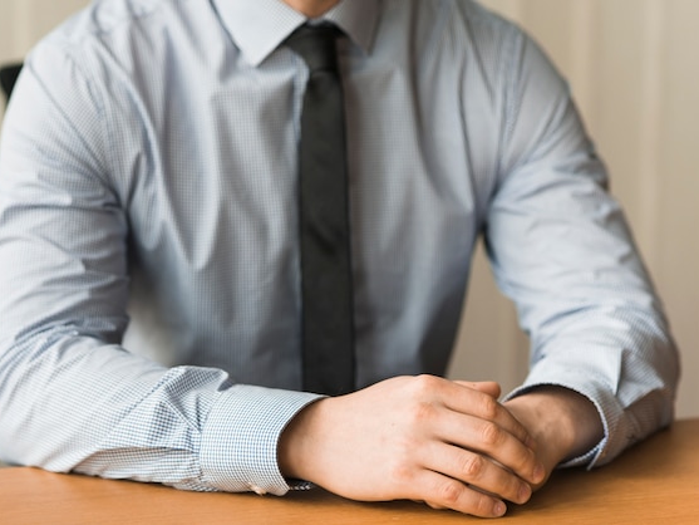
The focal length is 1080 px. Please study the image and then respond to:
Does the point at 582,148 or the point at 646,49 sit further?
the point at 646,49

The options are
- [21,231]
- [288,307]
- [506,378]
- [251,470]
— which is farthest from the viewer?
[506,378]

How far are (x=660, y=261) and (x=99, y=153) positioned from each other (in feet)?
5.74

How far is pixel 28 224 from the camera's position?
4.16 feet

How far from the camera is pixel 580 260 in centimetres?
143

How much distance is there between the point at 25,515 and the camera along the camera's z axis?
95 cm

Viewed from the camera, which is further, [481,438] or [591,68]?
[591,68]

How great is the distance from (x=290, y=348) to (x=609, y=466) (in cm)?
53

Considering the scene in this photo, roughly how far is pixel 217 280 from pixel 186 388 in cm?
36

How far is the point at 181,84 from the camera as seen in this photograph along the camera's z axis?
144 cm

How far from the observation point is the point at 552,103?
1563 millimetres

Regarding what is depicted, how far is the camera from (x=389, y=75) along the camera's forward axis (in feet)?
5.00

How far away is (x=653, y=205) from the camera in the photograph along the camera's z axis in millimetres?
2662

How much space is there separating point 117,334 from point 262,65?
420 mm

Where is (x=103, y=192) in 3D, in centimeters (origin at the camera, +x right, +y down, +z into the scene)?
(-31, -9, 134)

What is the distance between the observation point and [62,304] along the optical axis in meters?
1.23

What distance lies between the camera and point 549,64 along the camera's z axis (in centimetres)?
162

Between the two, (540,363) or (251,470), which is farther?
(540,363)

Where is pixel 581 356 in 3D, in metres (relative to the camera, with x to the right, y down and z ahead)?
(0.27, 0.11, 1.25)

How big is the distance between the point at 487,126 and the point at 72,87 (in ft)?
1.90

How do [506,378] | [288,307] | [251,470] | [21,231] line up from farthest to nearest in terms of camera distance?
[506,378] → [288,307] → [21,231] → [251,470]

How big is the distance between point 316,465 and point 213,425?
115 millimetres

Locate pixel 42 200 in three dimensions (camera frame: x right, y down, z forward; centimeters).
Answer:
(-37, -7, 128)
